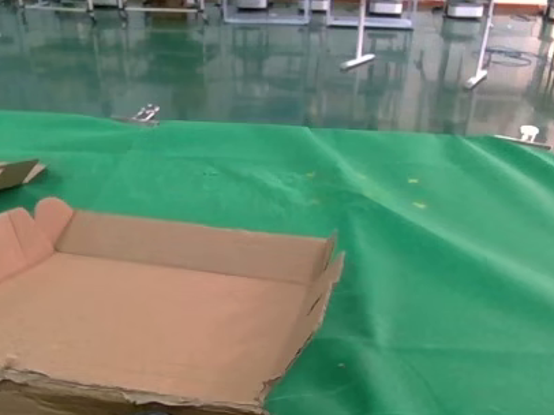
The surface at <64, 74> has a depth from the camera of 337cm.
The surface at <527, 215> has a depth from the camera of 52cm.
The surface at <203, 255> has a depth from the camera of 43cm.
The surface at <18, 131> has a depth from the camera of 70cm.
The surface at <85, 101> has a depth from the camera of 294cm.
